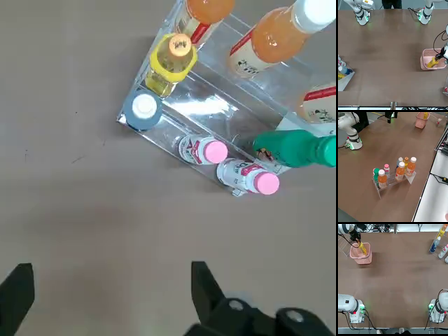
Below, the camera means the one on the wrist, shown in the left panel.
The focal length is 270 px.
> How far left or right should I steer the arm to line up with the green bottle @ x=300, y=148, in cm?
That's 27.7 centimetres to the right.
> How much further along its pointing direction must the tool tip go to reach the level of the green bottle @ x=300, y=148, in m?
Around 0.280 metres forward.
